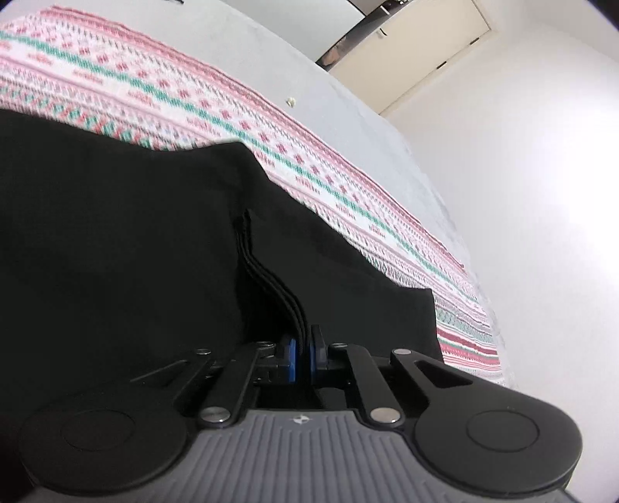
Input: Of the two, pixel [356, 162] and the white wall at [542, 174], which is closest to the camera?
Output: pixel [356, 162]
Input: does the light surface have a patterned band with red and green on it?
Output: yes, it does
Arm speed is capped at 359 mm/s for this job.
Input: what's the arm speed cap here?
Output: 359 mm/s
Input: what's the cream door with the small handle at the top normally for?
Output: closing off a storage space
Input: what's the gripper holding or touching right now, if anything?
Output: It's at a fold of black cloth, which looks pinched between the fingers.
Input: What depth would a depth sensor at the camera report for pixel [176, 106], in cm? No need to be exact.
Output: about 23 cm
